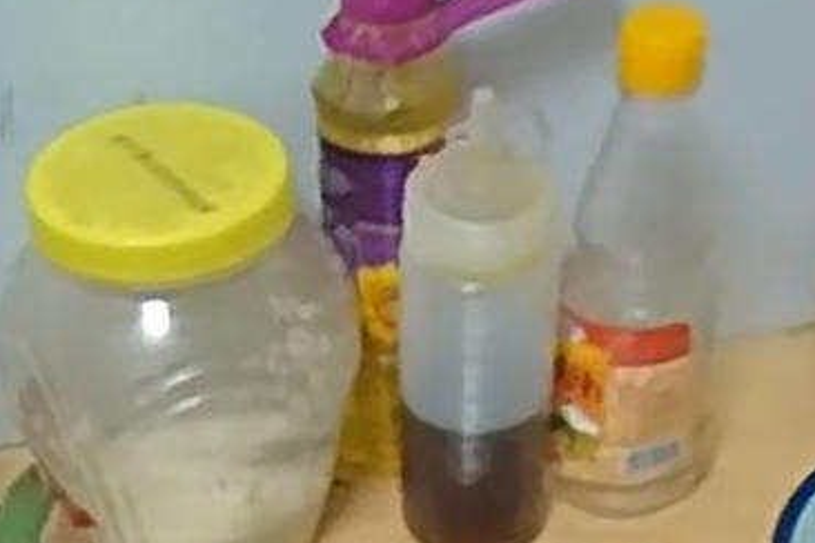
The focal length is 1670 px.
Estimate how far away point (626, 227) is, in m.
0.609
